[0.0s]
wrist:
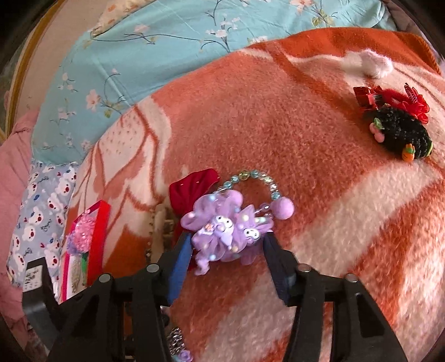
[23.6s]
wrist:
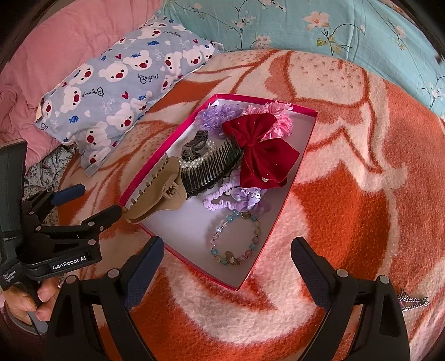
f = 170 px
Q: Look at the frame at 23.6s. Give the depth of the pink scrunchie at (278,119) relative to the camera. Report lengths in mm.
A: Depth: 220 mm.
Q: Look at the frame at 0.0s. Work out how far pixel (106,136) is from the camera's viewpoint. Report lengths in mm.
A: Depth: 374 mm.
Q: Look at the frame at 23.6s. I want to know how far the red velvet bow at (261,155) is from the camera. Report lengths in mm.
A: The red velvet bow at (261,155) sits about 201 mm away.
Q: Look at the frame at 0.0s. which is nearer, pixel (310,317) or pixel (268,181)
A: The closer one is pixel (310,317).
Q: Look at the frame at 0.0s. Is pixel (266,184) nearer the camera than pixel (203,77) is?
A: yes
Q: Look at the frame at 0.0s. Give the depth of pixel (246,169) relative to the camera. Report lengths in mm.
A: 175 mm, roughly.
